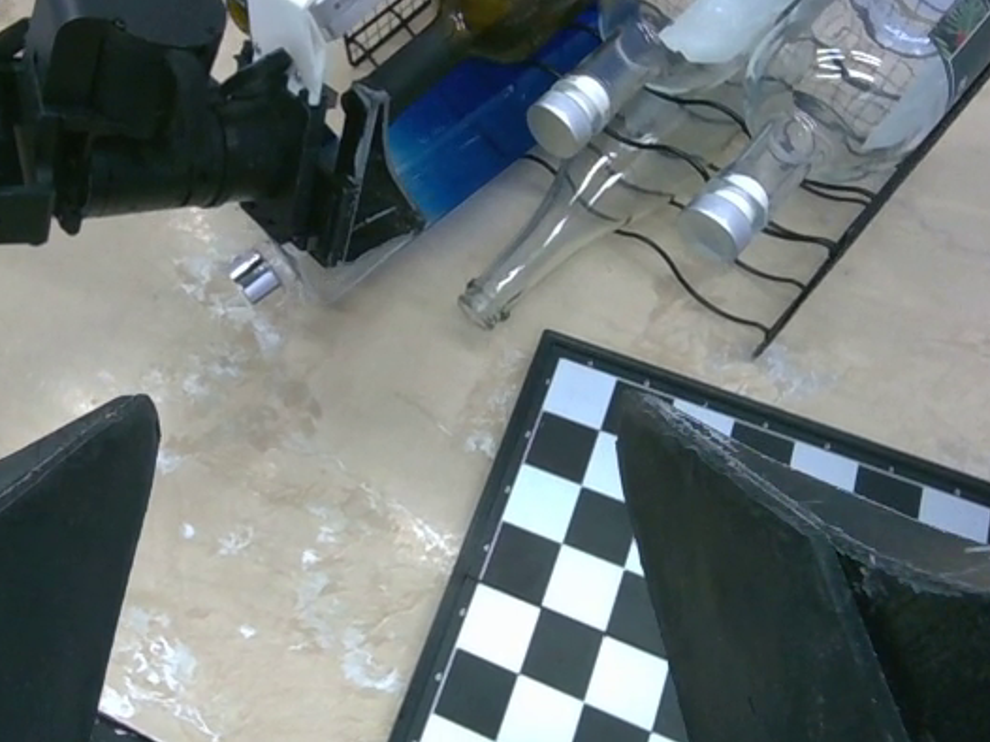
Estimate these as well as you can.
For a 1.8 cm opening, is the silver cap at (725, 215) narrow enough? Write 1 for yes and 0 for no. 0
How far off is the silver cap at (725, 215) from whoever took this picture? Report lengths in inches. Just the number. 14.7
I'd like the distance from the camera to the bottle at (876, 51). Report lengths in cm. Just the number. 38.4
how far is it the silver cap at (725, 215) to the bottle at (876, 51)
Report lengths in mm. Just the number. 111
